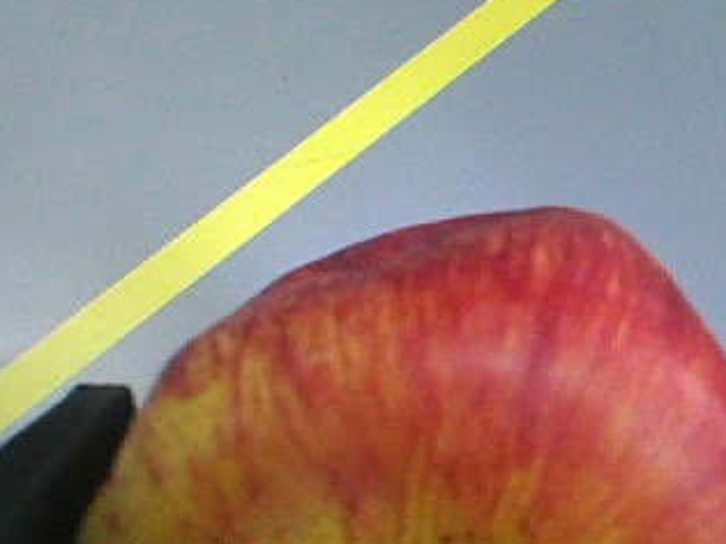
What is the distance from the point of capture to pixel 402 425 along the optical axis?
94mm

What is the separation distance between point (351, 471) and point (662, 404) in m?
0.026

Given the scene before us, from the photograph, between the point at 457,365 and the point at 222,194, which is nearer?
the point at 457,365

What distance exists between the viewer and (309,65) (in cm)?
129.4

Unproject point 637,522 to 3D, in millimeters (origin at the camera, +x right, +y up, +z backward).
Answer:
(22, -20, -92)

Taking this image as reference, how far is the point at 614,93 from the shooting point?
1.232m

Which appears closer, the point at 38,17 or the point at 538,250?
the point at 538,250

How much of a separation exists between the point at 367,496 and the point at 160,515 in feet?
0.056

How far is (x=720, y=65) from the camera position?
48.29 inches

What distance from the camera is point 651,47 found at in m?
1.247

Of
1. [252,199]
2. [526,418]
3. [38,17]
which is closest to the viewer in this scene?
[526,418]

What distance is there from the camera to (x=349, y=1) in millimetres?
1320

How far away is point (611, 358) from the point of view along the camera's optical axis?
95 mm

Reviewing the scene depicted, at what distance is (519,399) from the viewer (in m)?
0.093

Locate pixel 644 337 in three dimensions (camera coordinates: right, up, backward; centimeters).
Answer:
(2.4, -0.6, -9.6)

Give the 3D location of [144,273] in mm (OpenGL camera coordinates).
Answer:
(-228, 1, -1233)

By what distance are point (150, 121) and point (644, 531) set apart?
124.1cm

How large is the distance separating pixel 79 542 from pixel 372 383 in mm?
29

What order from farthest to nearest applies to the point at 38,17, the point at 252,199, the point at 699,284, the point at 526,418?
1. the point at 38,17
2. the point at 252,199
3. the point at 699,284
4. the point at 526,418

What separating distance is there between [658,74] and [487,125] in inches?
7.86

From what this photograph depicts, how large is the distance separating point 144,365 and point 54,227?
0.188 metres

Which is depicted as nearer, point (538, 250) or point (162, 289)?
point (538, 250)

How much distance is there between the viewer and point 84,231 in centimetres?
125.0
